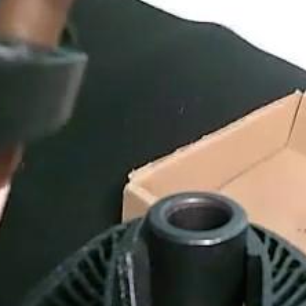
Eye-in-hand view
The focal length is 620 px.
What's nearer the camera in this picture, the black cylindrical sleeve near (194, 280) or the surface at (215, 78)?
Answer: black cylindrical sleeve near (194, 280)
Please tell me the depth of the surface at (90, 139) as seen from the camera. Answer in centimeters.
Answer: 41.8
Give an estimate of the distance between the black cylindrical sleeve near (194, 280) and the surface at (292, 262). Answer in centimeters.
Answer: 1.9
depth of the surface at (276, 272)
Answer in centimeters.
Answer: 11.1
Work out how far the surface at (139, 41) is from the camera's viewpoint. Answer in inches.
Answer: 22.0
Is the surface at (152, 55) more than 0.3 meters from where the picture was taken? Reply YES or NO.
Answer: YES.
